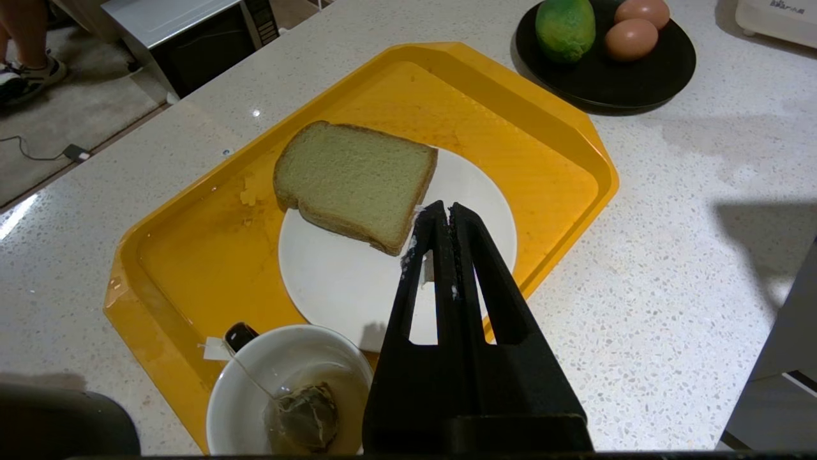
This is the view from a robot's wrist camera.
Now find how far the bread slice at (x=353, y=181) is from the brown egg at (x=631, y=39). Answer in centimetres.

34.5

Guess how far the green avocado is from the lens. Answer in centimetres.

43.6

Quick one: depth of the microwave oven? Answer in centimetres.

144.2

